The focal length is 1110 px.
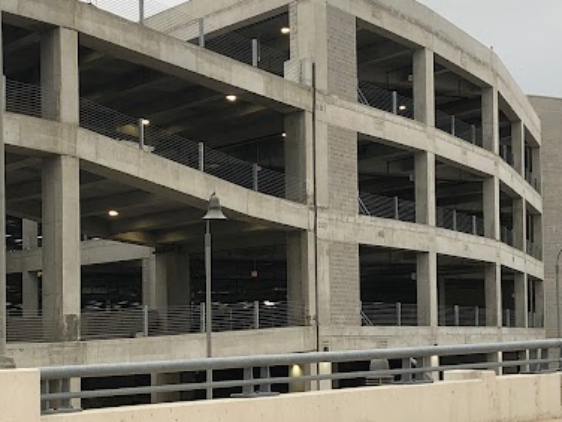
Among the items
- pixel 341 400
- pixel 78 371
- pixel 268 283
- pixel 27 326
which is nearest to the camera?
pixel 78 371

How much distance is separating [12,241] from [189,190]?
110ft

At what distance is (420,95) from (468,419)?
3451 cm

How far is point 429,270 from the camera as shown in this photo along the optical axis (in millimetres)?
50454

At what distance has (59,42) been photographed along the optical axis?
118 ft

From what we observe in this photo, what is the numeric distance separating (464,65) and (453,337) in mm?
13683

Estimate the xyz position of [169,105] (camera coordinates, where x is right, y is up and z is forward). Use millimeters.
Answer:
(-4672, 4411, 46885)

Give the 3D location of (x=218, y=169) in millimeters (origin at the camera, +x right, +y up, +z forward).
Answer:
(-2398, 1584, 43093)

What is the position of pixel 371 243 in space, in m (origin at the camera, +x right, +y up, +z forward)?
(3.80, -1.35, 46.78)

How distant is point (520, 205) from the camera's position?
6729 cm

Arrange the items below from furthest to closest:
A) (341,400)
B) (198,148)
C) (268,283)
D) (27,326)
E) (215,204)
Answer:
(268,283), (198,148), (27,326), (215,204), (341,400)

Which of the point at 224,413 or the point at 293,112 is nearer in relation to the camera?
the point at 224,413

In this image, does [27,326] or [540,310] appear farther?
[540,310]

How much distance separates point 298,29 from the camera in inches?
1796

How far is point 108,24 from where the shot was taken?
37362 millimetres

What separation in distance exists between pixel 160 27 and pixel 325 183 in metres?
13.1

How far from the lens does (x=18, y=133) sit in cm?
3411

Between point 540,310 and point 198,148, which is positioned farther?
point 540,310

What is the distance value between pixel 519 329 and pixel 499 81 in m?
13.7

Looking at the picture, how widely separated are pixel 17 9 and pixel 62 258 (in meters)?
7.88

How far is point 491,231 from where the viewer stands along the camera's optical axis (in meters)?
58.0

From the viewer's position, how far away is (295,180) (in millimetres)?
44475

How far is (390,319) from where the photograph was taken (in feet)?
161
